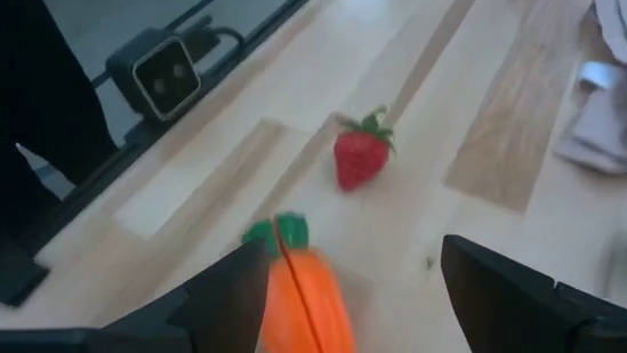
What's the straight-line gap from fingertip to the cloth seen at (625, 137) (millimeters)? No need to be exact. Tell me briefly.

roughly 191mm

